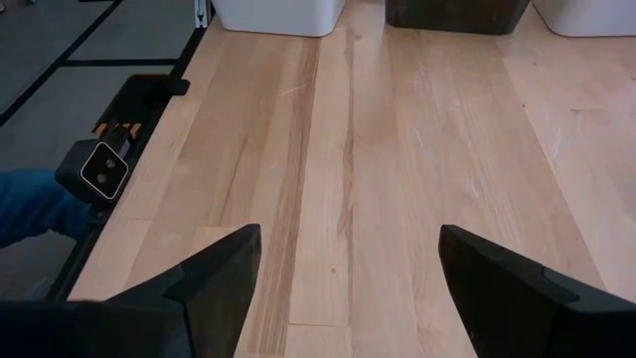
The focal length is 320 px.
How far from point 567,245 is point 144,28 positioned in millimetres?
2615

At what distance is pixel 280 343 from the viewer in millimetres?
231

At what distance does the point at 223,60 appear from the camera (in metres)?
0.451

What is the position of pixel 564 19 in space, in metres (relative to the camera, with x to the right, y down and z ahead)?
(0.318, -0.208, 0.414)

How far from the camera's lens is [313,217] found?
0.291 metres

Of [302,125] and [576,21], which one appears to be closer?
[302,125]

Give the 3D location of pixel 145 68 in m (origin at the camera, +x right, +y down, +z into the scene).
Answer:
(-1.025, -0.661, 1.886)

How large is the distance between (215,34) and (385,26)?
258mm

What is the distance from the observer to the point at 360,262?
263mm

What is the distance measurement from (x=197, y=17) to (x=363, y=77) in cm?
30.0

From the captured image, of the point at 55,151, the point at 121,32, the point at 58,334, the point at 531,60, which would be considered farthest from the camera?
the point at 121,32

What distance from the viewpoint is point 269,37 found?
0.479m

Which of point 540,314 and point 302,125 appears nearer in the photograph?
point 540,314

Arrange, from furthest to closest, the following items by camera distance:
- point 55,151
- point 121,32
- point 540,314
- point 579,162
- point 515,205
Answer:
1. point 121,32
2. point 55,151
3. point 579,162
4. point 515,205
5. point 540,314

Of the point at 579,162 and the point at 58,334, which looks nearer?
the point at 58,334

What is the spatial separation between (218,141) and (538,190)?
321mm

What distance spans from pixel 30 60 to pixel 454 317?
9.059ft

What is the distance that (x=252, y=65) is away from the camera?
438 mm

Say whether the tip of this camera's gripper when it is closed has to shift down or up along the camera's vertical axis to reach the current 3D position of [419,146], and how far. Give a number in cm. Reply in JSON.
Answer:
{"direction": "up", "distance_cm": 5.3}

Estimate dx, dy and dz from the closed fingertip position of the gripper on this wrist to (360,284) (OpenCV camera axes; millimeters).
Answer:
(21, 63, 143)

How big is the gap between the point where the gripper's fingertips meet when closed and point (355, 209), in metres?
0.185

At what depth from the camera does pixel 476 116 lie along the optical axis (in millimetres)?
351

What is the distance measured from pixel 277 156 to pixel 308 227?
0.090 metres

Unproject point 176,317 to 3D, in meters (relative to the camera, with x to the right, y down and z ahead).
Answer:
(-0.025, 0.024, 0.056)

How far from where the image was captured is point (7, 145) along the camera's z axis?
1.555m

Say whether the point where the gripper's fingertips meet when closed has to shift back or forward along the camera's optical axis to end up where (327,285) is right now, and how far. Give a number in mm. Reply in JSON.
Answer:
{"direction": "forward", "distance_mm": 144}

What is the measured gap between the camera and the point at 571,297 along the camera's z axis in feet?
0.198
